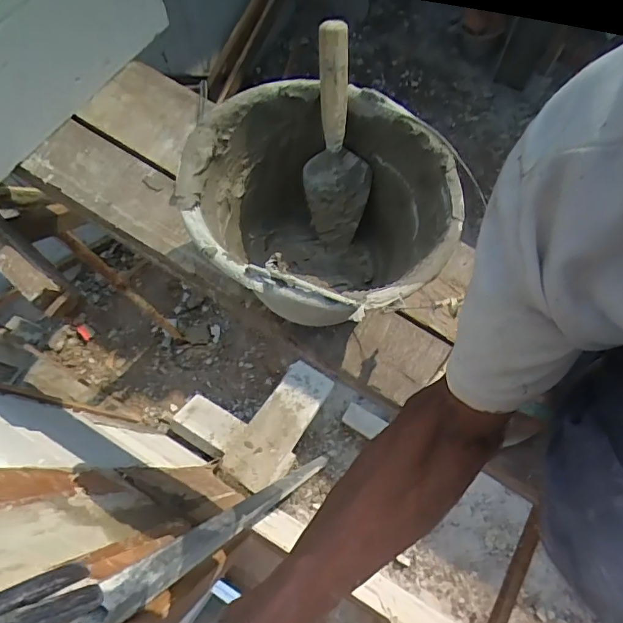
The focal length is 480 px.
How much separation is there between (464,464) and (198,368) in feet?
7.89

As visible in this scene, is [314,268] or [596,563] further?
[314,268]

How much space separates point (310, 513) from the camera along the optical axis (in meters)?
2.36

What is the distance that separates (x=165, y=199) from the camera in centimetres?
71.7

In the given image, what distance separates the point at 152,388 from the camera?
261.8cm

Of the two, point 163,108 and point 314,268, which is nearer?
point 314,268

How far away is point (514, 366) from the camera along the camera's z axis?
12.77 inches

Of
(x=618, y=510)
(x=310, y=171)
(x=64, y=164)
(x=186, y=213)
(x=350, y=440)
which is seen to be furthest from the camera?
(x=350, y=440)

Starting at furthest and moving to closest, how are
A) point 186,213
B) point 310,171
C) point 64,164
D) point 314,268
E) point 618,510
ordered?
1. point 64,164
2. point 314,268
3. point 310,171
4. point 186,213
5. point 618,510

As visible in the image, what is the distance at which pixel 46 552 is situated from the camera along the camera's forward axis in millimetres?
596

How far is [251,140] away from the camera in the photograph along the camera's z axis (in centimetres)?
57.7

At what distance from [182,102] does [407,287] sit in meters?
0.52

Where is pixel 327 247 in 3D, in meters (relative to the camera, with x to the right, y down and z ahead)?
(0.023, -0.090, 0.670)

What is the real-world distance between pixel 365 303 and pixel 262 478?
171.0 centimetres

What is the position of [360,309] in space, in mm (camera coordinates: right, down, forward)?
(46, -1, 447)

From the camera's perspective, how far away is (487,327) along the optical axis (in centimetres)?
33.3

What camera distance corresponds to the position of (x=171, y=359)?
8.834 feet

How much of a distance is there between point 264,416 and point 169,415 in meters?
0.76

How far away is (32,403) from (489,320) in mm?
1463

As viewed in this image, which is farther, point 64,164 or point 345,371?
point 64,164

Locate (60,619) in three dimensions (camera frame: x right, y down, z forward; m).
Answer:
(-0.108, 0.133, 0.205)

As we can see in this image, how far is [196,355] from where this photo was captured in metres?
2.69

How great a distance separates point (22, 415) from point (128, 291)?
0.81m
